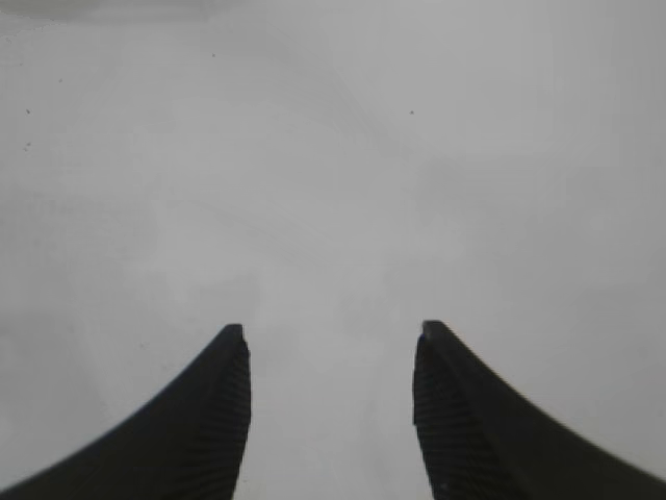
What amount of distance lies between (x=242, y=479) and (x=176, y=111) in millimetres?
209

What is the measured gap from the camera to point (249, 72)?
24.8 centimetres

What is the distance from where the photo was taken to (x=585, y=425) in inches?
12.27

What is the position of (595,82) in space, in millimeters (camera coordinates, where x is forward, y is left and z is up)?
(265, -134, 76)

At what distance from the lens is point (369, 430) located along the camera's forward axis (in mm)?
299

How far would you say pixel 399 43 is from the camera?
25.2 centimetres

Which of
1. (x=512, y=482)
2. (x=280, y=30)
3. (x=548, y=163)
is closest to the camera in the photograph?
(x=512, y=482)

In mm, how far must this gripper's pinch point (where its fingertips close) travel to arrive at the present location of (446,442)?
37

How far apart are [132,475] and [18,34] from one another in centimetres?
24.0

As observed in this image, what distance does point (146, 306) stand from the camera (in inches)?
10.59

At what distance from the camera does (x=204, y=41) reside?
0.243m

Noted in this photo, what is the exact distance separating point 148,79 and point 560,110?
0.678 feet

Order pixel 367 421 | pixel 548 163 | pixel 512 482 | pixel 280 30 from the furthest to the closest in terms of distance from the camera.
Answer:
pixel 367 421, pixel 548 163, pixel 280 30, pixel 512 482

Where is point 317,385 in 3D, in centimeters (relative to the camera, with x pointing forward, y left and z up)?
(28.9, 1.0, -8.8)

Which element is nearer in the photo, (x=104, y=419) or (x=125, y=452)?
(x=125, y=452)

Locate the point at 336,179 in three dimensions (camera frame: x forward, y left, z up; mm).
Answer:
(263, -1, 26)

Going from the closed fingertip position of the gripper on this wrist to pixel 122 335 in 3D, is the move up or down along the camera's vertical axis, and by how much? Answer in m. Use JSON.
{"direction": "down", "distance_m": 0.030}

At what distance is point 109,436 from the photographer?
0.074m

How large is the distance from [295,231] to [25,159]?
133mm

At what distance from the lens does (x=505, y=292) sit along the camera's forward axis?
0.939 feet

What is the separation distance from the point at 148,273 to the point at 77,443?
0.349 ft

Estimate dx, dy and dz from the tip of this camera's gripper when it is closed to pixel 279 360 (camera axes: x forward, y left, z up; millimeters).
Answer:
(162, 29, -47)

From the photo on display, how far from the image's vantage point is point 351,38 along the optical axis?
24.9cm

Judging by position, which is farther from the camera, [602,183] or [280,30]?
[602,183]

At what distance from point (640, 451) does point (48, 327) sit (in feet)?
1.159

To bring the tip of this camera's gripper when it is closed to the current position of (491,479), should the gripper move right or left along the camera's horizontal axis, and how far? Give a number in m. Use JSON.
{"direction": "right", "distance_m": 0.023}

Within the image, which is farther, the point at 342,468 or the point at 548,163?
the point at 342,468
